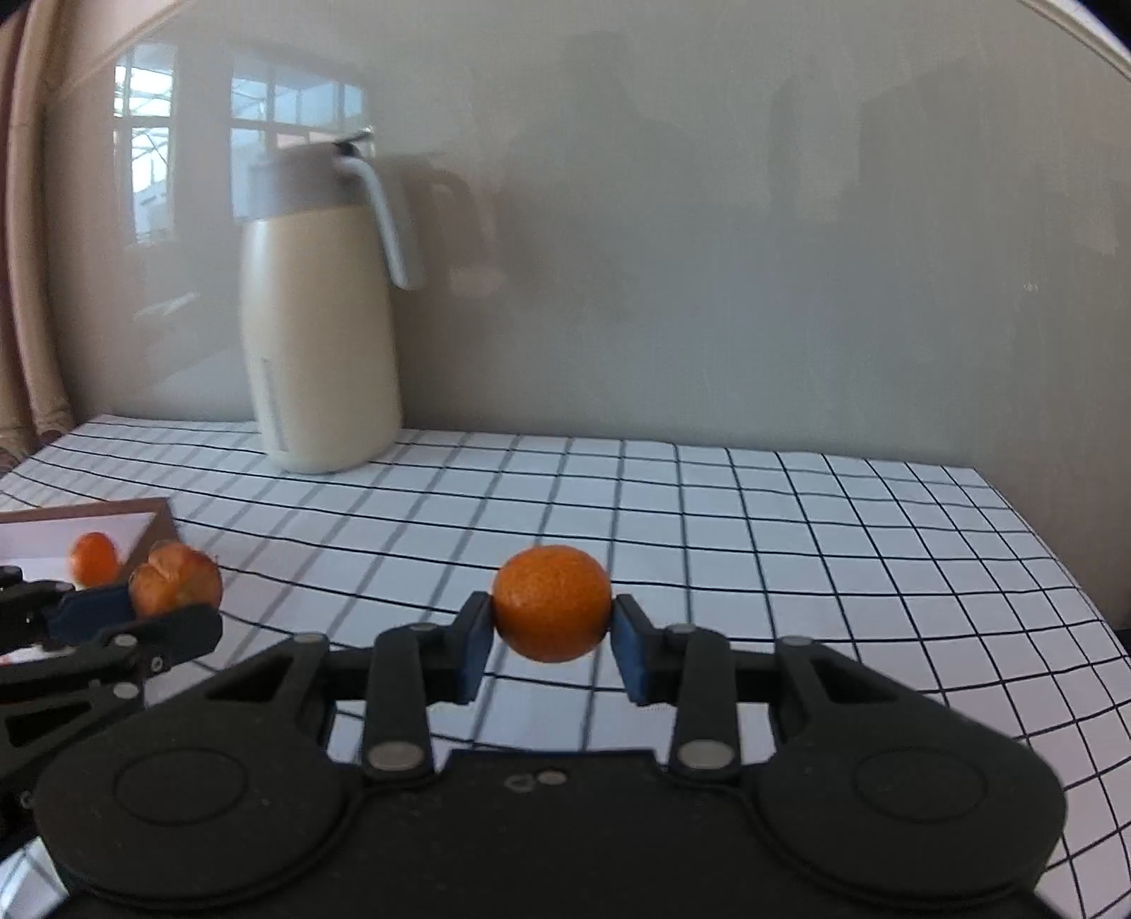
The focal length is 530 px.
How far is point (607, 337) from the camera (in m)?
0.446
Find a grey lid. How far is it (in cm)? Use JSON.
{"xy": [292, 180], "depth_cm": 31.3}
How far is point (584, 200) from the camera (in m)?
0.393
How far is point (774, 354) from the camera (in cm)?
42.7
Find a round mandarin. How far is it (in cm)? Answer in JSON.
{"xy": [551, 594], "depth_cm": 13.7}
